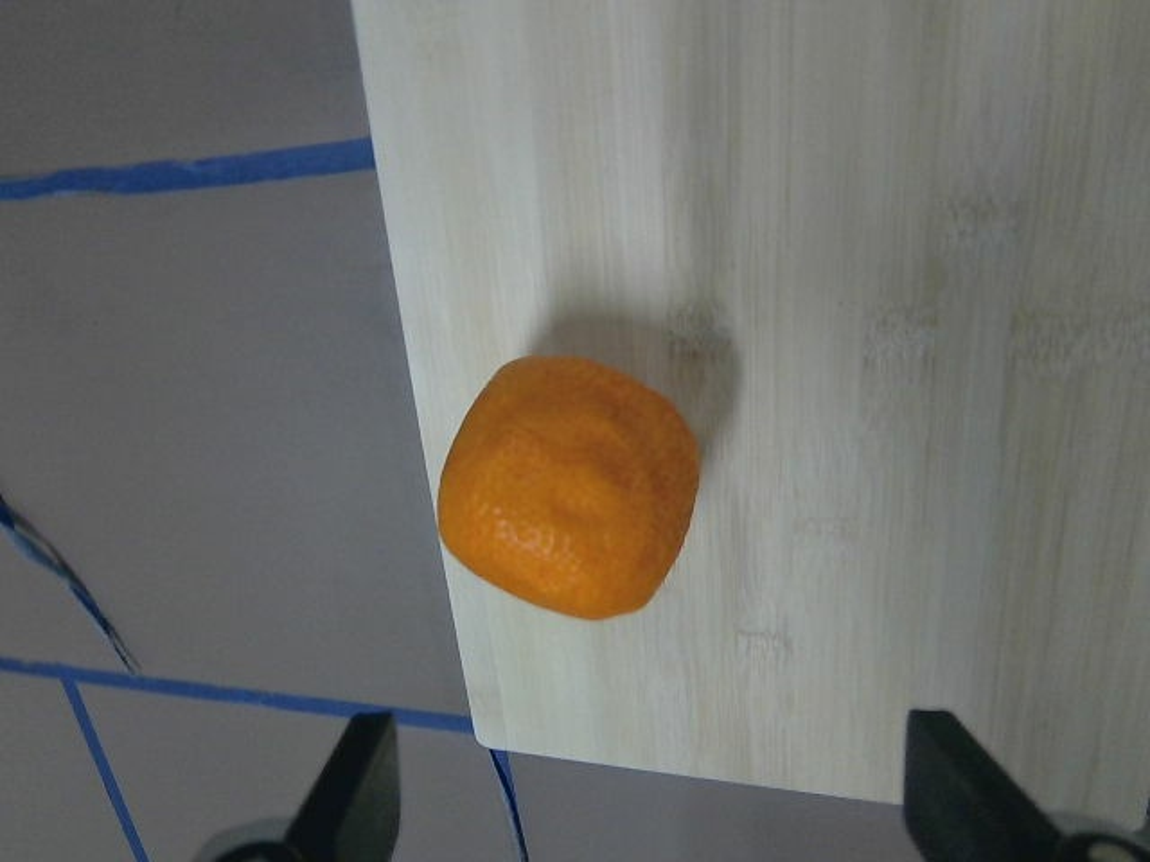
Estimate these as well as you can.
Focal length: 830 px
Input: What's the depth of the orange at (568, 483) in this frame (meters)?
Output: 0.211 m
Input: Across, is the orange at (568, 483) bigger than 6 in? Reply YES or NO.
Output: NO
